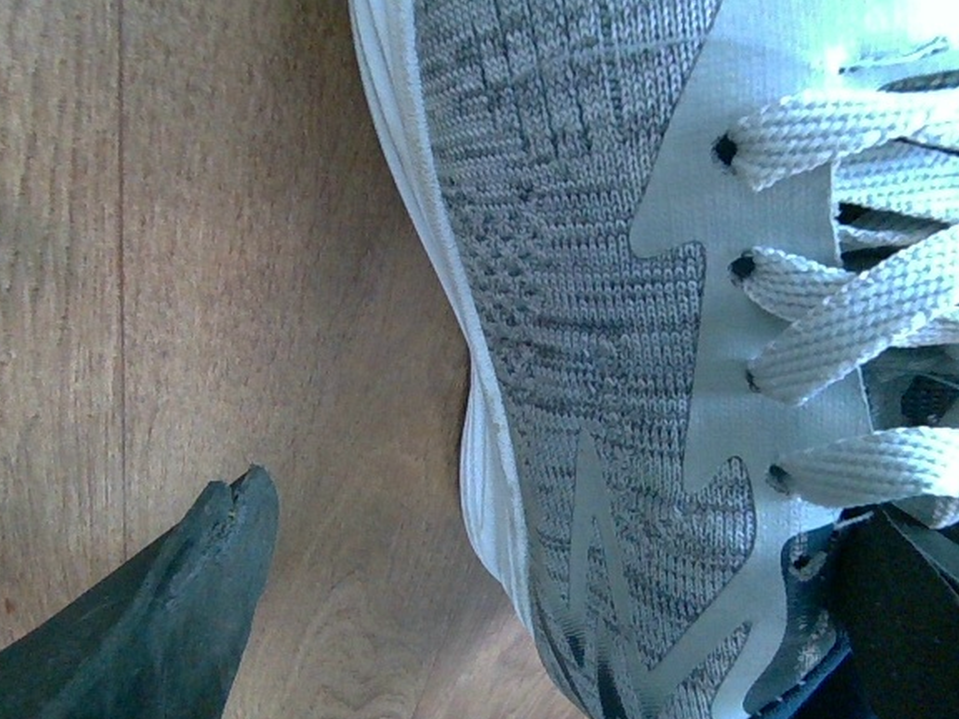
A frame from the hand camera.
Where in the image do you see the sneaker, and how far from the camera (in inches)? Answer "absent" if you can't see it.
Answer: (616, 277), 3.4 inches
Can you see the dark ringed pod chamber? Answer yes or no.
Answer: No
